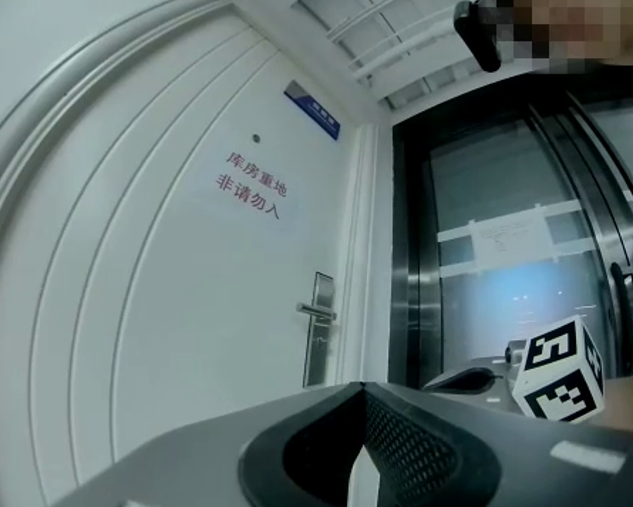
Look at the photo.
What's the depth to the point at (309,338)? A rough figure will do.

Approximately 57 centimeters.

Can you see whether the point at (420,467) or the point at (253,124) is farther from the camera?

The point at (253,124).

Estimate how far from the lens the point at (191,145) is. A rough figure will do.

Approximately 48 centimeters.

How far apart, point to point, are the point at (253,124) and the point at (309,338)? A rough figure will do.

Approximately 65 centimeters.

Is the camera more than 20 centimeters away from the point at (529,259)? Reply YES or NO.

YES.

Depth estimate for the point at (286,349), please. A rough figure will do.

Approximately 52 centimeters.

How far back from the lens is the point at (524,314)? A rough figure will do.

Approximately 53 centimeters.

